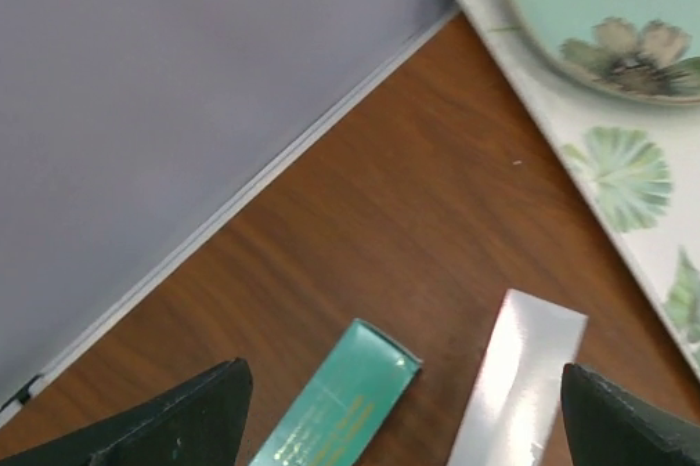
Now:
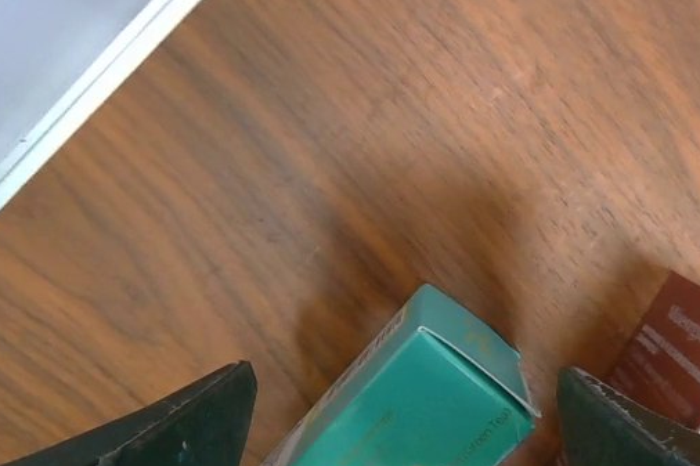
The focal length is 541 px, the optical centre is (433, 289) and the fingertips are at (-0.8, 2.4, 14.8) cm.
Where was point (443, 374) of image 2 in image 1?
[371, 343]
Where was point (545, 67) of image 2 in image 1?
[414, 219]
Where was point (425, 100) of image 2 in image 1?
[356, 239]
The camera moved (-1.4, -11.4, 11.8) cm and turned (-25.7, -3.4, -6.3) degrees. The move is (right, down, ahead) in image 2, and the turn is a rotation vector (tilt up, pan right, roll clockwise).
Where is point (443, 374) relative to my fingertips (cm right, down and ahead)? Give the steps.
Same point in image 1: (371, 343)
Lens distortion: small
With the camera's turn undone = (371, 343) rotated by (25.7, 3.4, 6.3) degrees = (409, 87)
Disparity in y = 87 - 374 = -287 px
Pixels from centre = 87 - 289 = -202 px
Depth = (focal length × move down - pixels from centre × move ahead) / disparity = (541 × (-11.4) - (-202) × 11.8) / (-287) = (-6167.4 - (-2383.6)) / (-287) = -3783.8 / (-287) = 13.2 cm
Right of the camera = (x - centre x) × depth / focal length = (443 - 433) × 13.2 / 541 = 0.2 cm
Down from the camera = (y - centre y) × depth / focal length = (374 - 289) × 13.2 / 541 = 2.1 cm
Offset = (right, down, depth) - fingertips = (0.2, 2.1, 13.2) - (-0.8, 2.4, 14.8) = (1.0, -0.3, -1.6) cm
Between the fingers? maybe
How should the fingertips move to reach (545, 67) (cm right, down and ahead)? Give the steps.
Same point in image 1: (414, 219)
Lens distortion: small
With the camera's turn undone = (414, 219) rotated by (25.7, 3.4, 6.3) degrees = (471, -63)
Disparity in y = -63 - 67 = -130 px
Pixels from centre = -63 - 289 = -352 px
Depth = (focal length × move down - pixels from centre × move ahead) / disparity = (541 × (-11.4) - (-352) × 11.8) / (-130) = (-6167.4 - (-4153.6)) / (-130) = -2013.8 / (-130) = 15.5 cm
Right of the camera = (x - centre x) × depth / focal length = (545 - 433) × 15.5 / 541 = 3.2 cm
Down from the camera = (y - centre y) × depth / focal length = (67 - 289) × 15.5 / 541 = -6.4 cm
Offset = (right, down, depth) - fingertips = (3.2, -6.4, 15.5) - (-0.8, 2.4, 14.8) = (4.0, -8.8, 0.7) cm
Between the fingers? no
